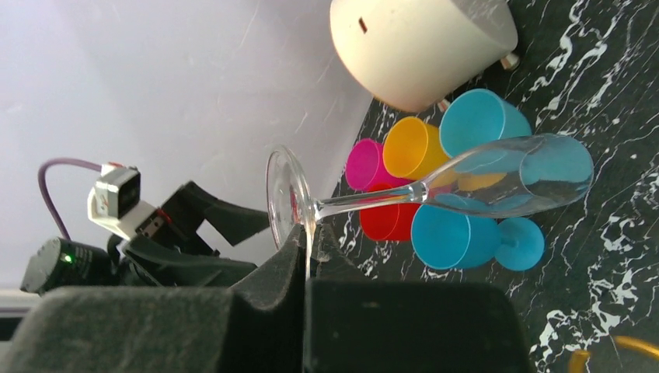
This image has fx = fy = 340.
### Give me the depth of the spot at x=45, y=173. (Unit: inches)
25.2 in

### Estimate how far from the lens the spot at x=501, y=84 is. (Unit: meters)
0.537 m

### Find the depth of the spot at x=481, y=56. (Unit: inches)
17.9 in

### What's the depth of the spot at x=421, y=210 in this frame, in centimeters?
41.7 cm

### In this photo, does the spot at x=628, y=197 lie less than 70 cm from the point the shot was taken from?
Yep

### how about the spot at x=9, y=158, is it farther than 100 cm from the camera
Nope

